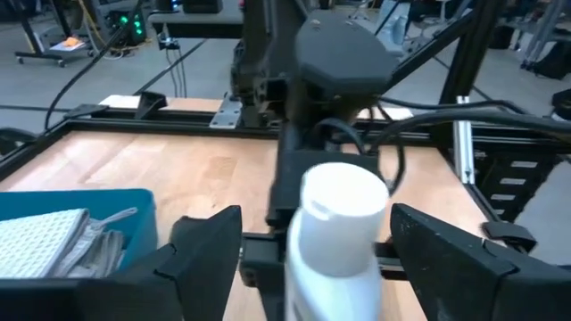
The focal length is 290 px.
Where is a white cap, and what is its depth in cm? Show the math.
Pixel: (343, 191)
Edge pixels: (324, 274), (351, 165)
Span in the image = sqrt((351 - 324)**2 + (274 - 165)**2) = 112 px
Physical span ~ 3.8 cm
Distance from the camera = focal length * physical span / span in the image = 290 * 3.8 / 112 = 9.8 cm
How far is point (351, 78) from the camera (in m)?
0.17
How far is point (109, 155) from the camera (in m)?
0.50
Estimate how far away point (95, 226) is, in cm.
27.6
